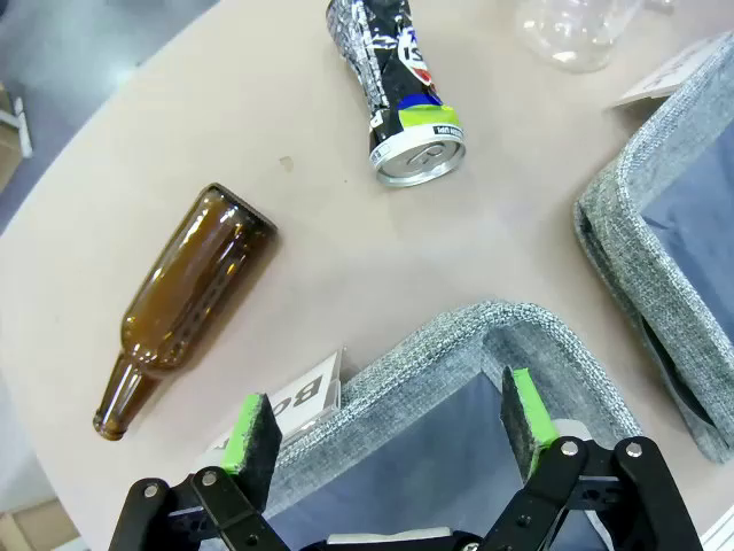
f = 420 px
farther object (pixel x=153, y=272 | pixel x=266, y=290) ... pixel x=266, y=290
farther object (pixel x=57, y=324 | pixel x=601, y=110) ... pixel x=57, y=324
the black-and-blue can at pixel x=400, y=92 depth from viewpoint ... 21.5 cm
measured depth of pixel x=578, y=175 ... 23.9 cm
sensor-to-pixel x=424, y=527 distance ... 22.9 cm
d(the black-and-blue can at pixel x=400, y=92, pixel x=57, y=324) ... 32.9 cm
